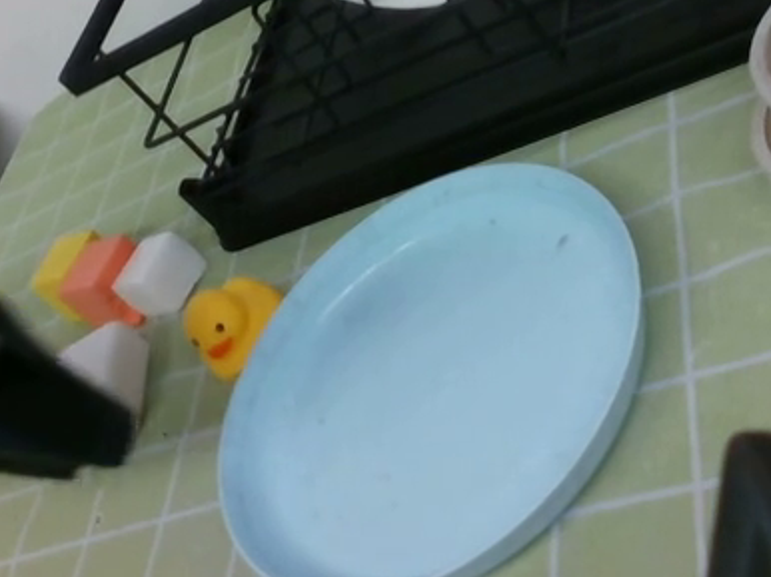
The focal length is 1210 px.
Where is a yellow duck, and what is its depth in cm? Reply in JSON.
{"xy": [228, 318], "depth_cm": 53.5}
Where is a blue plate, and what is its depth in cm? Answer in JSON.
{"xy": [436, 388], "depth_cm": 47.1}
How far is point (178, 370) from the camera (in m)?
0.585
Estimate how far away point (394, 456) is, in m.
0.461
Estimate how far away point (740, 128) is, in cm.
46.1
